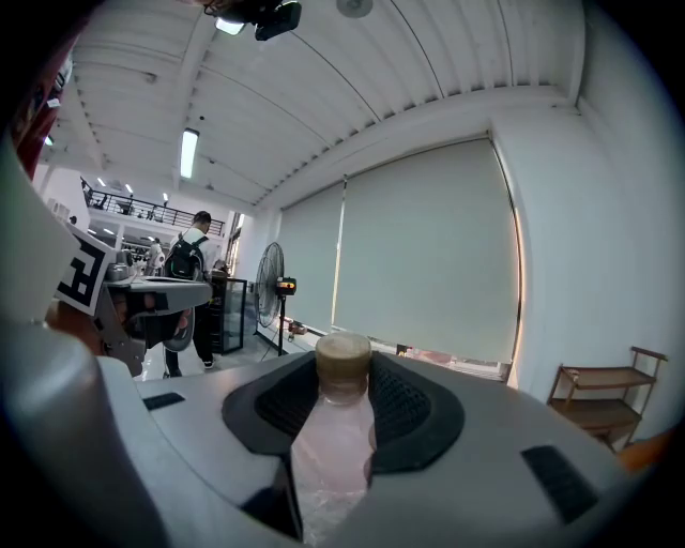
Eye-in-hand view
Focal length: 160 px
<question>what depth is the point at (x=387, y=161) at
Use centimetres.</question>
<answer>Approximately 167.3 cm.</answer>
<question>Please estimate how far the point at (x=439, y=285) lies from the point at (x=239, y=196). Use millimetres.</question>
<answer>roughly 4246 mm</answer>
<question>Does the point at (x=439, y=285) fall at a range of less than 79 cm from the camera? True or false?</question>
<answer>False.</answer>
